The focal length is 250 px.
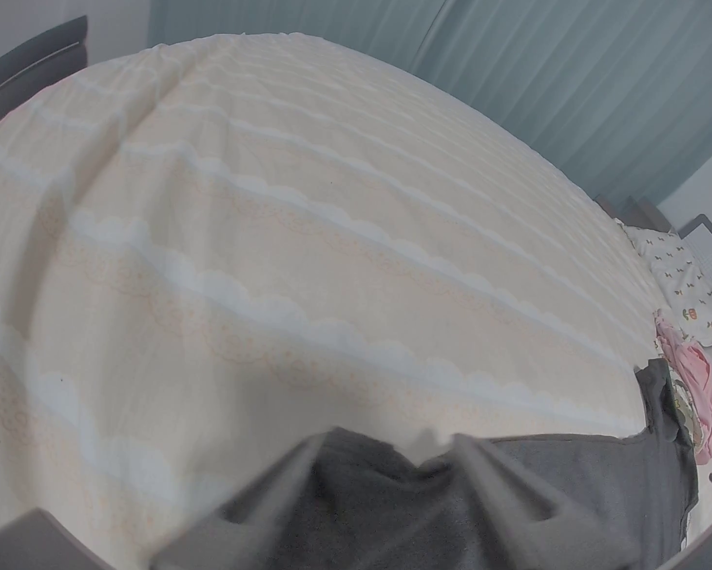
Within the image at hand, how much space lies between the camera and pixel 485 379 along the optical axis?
0.125m

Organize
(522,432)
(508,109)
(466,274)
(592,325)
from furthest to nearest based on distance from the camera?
(508,109)
(592,325)
(466,274)
(522,432)

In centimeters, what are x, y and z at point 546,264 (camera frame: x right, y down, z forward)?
(20.9, -2.7, 23.5)

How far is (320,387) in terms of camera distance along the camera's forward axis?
0.325 ft

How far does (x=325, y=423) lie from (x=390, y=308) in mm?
66

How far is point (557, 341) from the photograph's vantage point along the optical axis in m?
0.166

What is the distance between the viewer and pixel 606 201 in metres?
1.055

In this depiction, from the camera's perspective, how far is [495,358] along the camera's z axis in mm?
136

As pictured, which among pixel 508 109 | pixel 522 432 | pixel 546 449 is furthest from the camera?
pixel 508 109

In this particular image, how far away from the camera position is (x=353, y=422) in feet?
0.308

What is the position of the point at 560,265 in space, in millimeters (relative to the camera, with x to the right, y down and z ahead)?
(249, -30, 252)

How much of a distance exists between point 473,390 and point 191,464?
132mm

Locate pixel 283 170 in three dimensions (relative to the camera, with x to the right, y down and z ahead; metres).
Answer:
(-0.053, -0.082, 0.174)

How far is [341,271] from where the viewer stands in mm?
137

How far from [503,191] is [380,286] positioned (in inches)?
11.45

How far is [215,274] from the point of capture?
113 mm

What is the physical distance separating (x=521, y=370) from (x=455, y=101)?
0.929 meters

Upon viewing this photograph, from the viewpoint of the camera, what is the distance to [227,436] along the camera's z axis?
3.06 inches

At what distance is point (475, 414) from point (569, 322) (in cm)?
16.7

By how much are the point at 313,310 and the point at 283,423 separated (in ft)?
0.170

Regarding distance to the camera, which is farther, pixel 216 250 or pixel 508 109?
pixel 508 109

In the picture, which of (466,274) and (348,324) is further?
(466,274)

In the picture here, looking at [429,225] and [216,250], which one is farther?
[429,225]
